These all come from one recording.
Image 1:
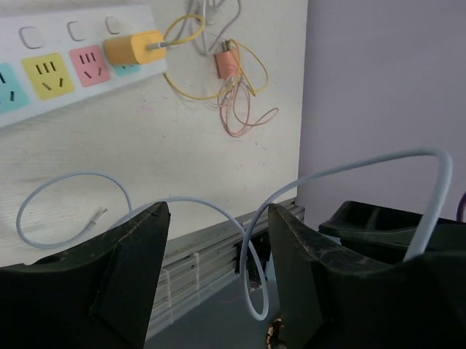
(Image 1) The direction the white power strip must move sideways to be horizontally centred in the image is right.
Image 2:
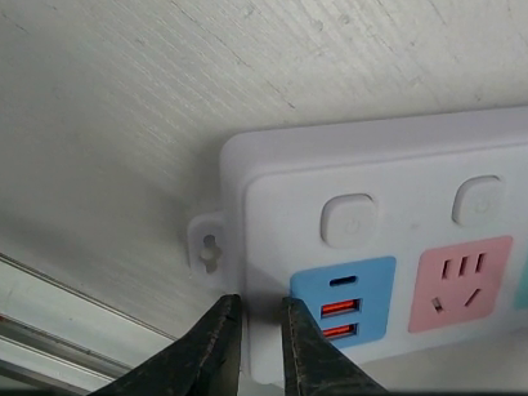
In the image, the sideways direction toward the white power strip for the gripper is right.
